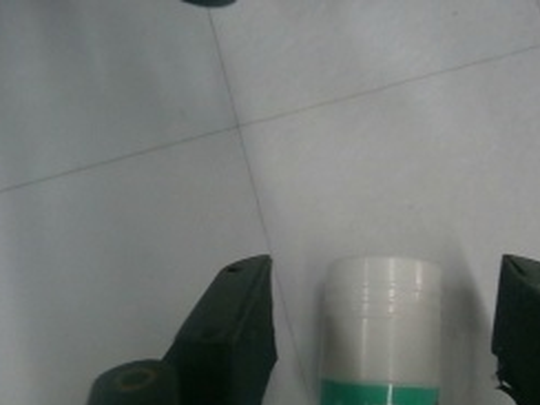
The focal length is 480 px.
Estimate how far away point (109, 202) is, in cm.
12.5
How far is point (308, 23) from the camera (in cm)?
13.6
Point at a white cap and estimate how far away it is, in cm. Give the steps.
Location: (383, 288)
Edge pixels: (380, 382), (383, 258)
Apparent size = √((383 - 380)² + (382 - 258)²) = 124 px
Real size ≈ 2.4 cm
Distance = focal length × real size / apparent size = 480 × 2.4 / 124 = 9.3 cm
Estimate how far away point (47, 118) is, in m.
0.13
